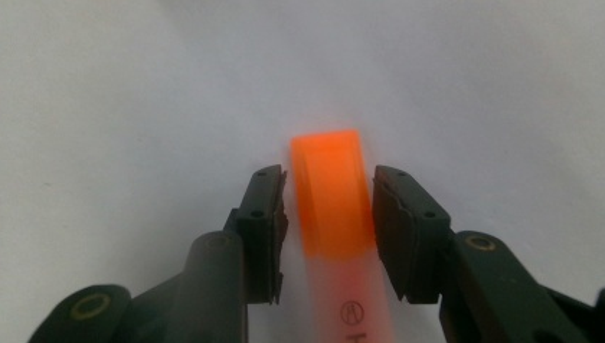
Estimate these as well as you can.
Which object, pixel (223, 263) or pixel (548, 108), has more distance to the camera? pixel (548, 108)
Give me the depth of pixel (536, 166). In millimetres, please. approx. 115 mm
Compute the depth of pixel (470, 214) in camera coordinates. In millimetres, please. approx. 112 mm
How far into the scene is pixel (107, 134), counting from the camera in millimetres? approx. 113 mm
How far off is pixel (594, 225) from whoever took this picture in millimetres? approx. 112 mm
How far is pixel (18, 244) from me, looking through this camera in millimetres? approx. 108 mm
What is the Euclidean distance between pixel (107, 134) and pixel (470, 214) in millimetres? approx. 135 mm
